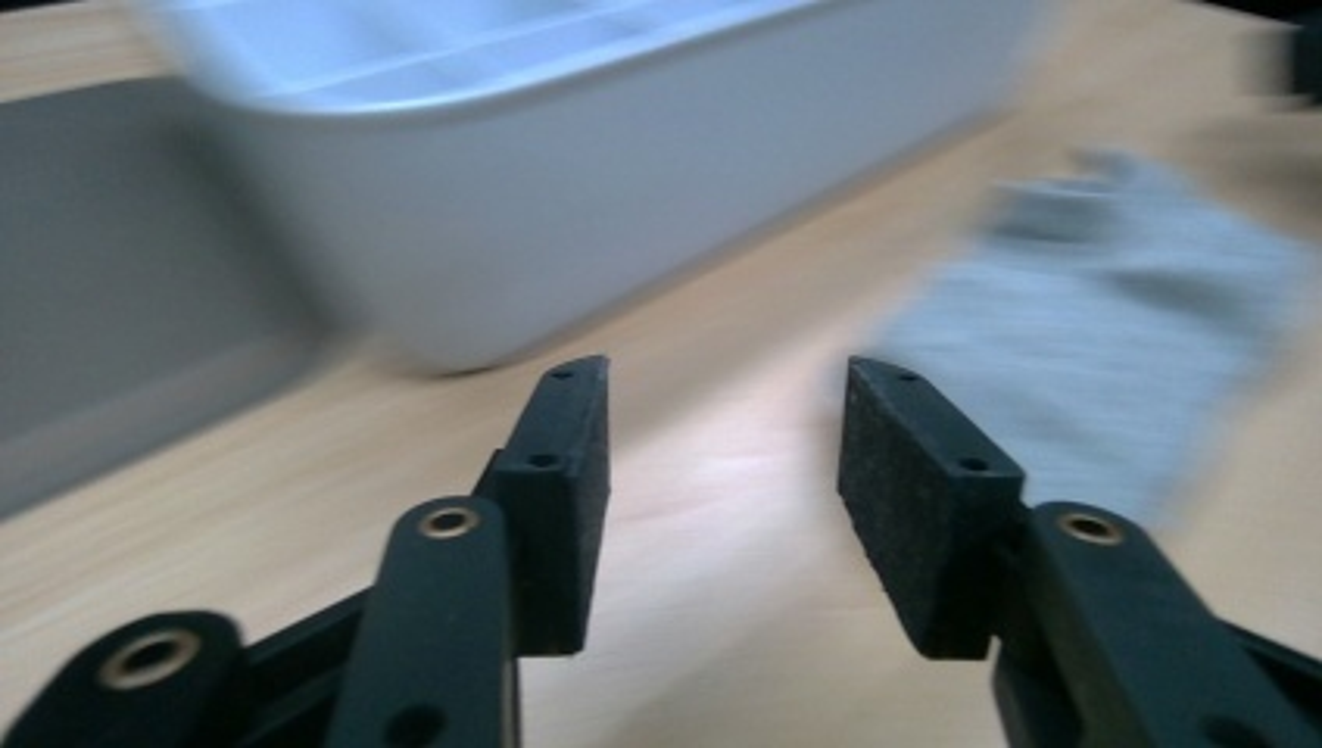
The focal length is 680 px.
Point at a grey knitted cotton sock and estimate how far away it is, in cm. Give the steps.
Pixel: (1114, 310)
Edges: (993, 222), (1215, 419)
Apparent size = sqrt((1215 - 993)**2 + (419 - 222)**2) = 297 px
Physical size ~ 9.3 cm
Depth = focal length * physical size / apparent size = 680 * 9.3 / 297 = 21.3 cm
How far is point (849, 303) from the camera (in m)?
0.209
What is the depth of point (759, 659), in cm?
13.3
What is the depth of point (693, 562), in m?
0.147
